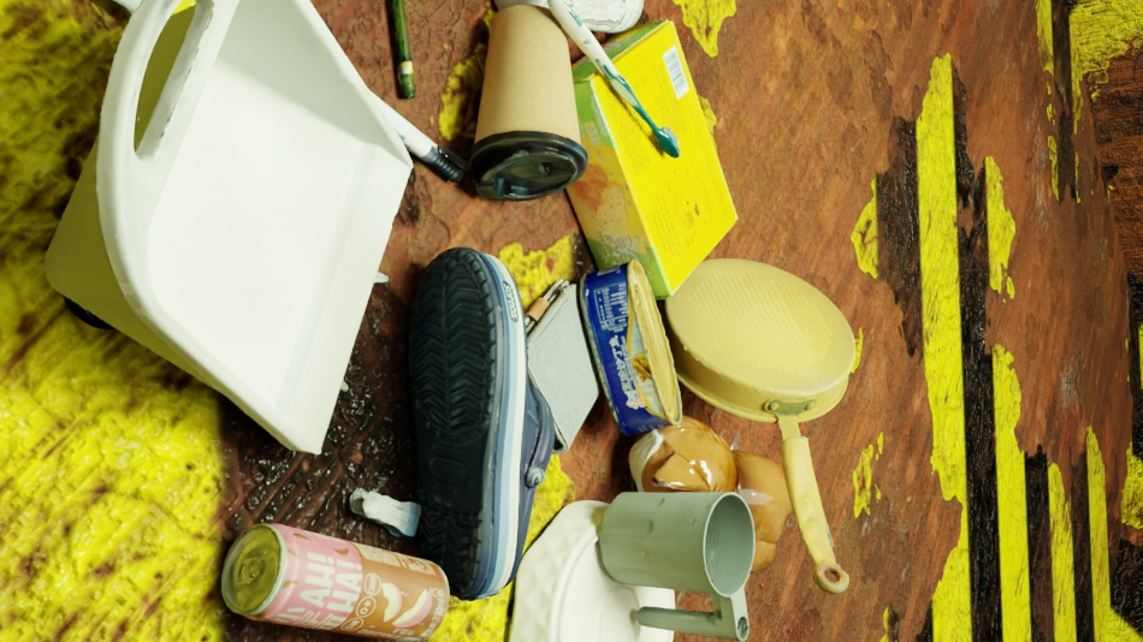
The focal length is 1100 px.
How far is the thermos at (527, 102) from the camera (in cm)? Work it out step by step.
Opposite edges: (526, 5), (525, 200)
Actual size parallel to the image plane ~ 15.3 cm
Size in the image = sqrt((526 - 525)**2 + (200 - 5)**2) = 195 px
Depth = focal length * actual size / size in the image = 1100 * 15.3 / 195 = 86.3 cm
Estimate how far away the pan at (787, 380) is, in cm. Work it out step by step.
Opposite edges: (665, 308), (849, 582)
Actual size parallel to the image plane ~ 30.3 cm
Size in the image = sqrt((849 - 665)**2 + (582 - 308)**2) = 330 px
Depth = focal length * actual size / size in the image = 1100 * 30.3 / 330 = 101.0 cm
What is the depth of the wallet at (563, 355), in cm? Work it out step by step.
Opposite edges: (539, 298), (569, 448)
Actual size parallel to the image plane ~ 12.7 cm
Size in the image = sqrt((569 - 539)**2 + (448 - 298)**2) = 153 px
Depth = focal length * actual size / size in the image = 1100 * 12.7 / 153 = 91.3 cm
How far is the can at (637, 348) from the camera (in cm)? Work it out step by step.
Opposite edges: (606, 269), (651, 430)
Actual size parallel to the image plane ~ 14.5 cm
Size in the image = sqrt((651 - 606)**2 + (430 - 269)**2) = 167 px
Depth = focal length * actual size / size in the image = 1100 * 14.5 / 167 = 95.5 cm
